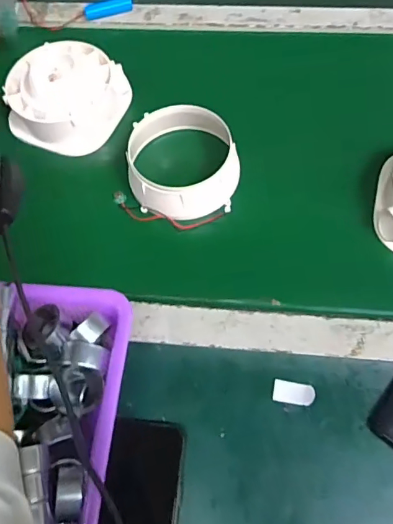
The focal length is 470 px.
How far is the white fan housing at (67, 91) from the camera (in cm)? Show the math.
Edge pixels: (2, 96), (132, 96)
Physical size ≈ 16.3 cm
Size in pixels = 132 − 2 = 130 px
Distance from the camera = focal length × physical size ÷ size in pixels = 470 × 16.3 ÷ 130 = 58.9 cm
